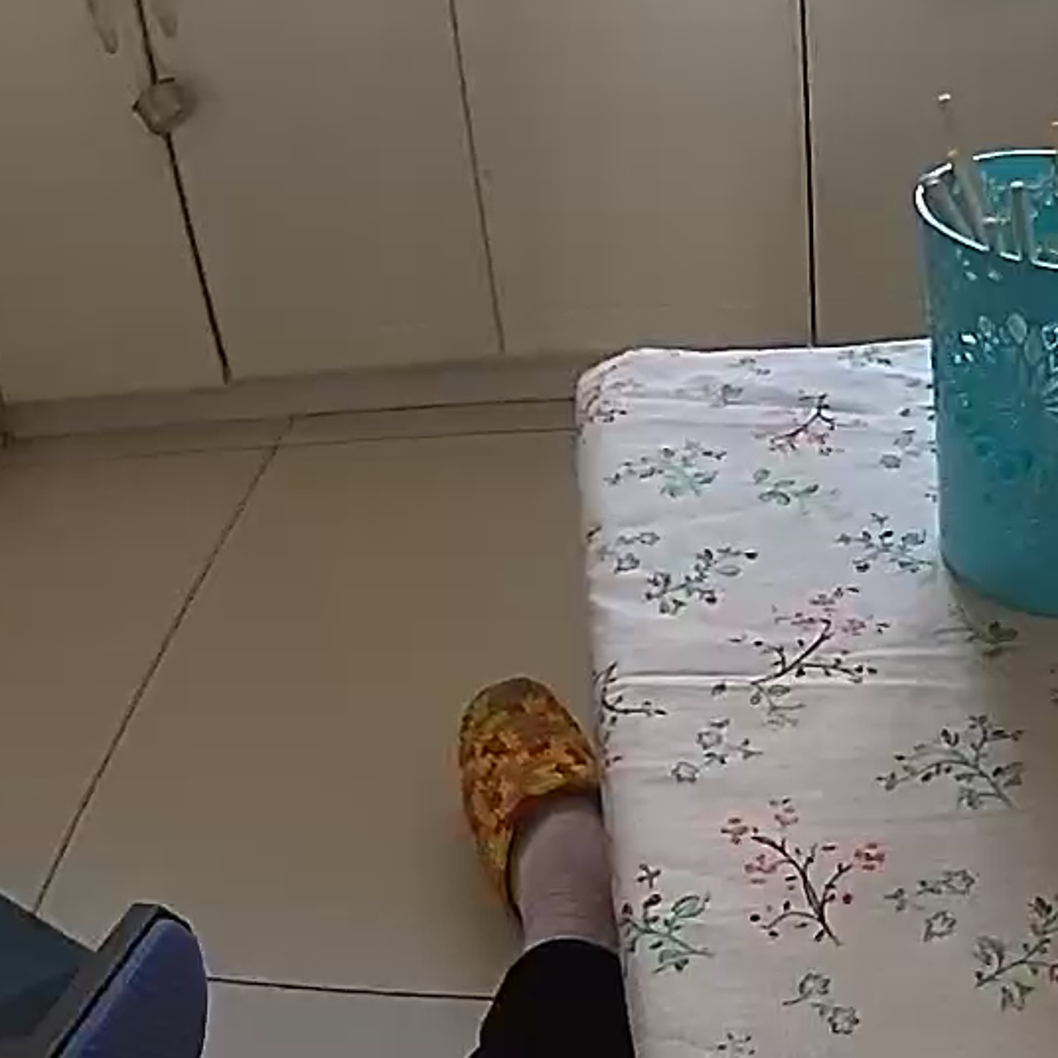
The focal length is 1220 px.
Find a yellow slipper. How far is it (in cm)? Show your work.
Location: (524, 751)
Opposite edges: (468, 824), (568, 707)
Size in pixels = sqrt((568 - 468)^2 + (824 - 707)^2) = 154 px
Real size ≈ 11.6 cm
Distance from the camera = focal length * real size / size in pixels = 1220 * 11.6 / 154 = 91.9 cm
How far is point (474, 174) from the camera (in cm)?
128.6
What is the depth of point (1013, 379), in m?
0.413
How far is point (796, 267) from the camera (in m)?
1.347
